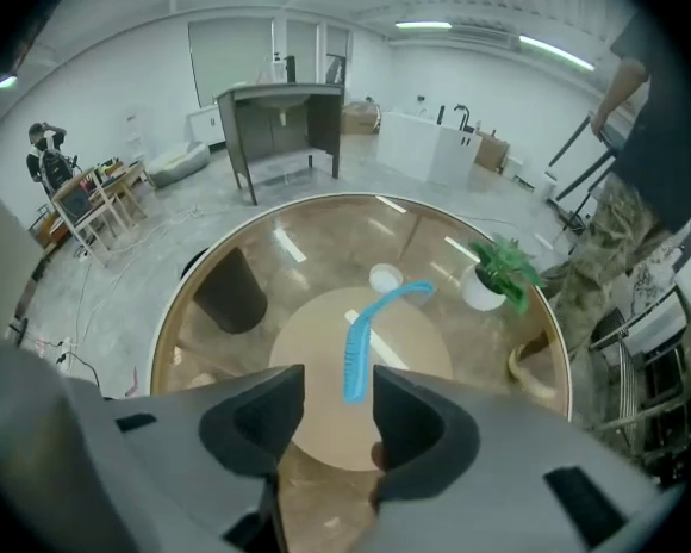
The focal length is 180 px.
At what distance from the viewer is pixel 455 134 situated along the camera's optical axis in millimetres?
1325

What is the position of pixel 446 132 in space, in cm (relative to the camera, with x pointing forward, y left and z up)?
(122.4, -89.9, 126.7)

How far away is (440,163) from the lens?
147.0 cm

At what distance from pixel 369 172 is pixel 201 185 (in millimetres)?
1661

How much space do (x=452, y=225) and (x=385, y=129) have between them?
1857mm

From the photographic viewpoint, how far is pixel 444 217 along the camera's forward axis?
1.106ft

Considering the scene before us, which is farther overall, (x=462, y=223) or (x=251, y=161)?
(x=251, y=161)

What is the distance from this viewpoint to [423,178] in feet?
5.010

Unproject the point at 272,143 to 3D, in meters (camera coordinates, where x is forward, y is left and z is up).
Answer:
(1.205, 0.589, 1.092)

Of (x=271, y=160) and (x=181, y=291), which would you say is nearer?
(x=181, y=291)

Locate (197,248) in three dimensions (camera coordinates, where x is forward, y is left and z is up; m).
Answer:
(0.814, 0.823, 0.159)

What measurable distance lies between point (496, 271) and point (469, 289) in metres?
0.041

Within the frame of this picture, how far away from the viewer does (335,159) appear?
1.286 m

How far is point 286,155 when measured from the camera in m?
1.233

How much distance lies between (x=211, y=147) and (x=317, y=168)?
7.641ft

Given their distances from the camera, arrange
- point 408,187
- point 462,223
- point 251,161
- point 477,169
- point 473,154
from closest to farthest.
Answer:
point 462,223
point 251,161
point 408,187
point 473,154
point 477,169

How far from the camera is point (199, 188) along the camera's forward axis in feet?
4.291

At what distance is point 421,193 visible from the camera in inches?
53.62

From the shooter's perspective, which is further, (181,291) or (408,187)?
(408,187)

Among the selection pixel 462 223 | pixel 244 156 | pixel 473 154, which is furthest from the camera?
pixel 473 154

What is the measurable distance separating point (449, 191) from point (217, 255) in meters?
1.888

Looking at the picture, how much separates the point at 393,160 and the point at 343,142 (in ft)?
4.058

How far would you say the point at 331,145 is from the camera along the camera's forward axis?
122.7 cm
